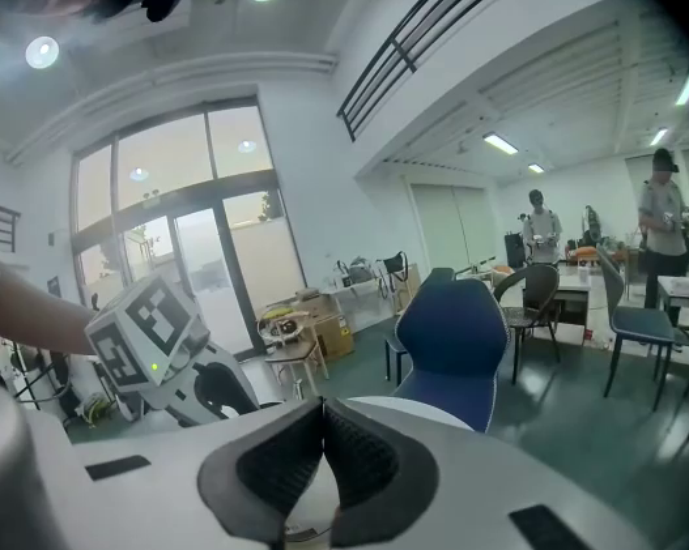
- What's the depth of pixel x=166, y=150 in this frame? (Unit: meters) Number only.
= 2.431
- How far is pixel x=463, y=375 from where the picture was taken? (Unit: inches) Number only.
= 29.7
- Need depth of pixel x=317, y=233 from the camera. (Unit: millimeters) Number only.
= 3287
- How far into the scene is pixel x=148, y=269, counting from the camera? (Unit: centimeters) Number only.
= 236.2
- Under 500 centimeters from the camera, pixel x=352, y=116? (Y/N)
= Y
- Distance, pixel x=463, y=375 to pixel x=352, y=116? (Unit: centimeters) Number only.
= 435.1
